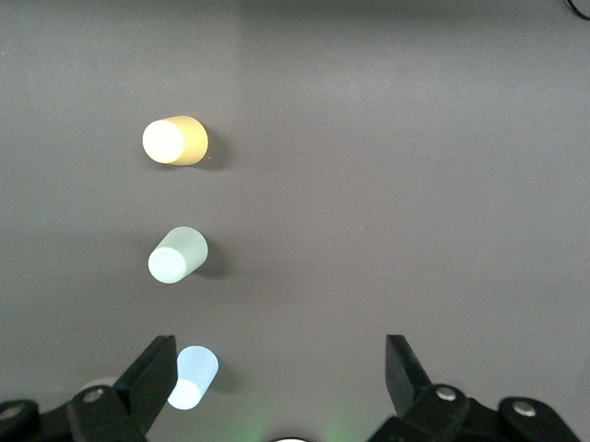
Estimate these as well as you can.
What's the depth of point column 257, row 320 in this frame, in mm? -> ~625 millimeters
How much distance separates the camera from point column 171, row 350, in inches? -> ~5.9 inches
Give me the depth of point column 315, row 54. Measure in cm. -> ~51.7 centimeters
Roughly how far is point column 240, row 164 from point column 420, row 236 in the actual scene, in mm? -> ~313 millimeters
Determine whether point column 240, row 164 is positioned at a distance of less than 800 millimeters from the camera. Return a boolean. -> True
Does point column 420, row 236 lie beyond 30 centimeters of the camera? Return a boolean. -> True
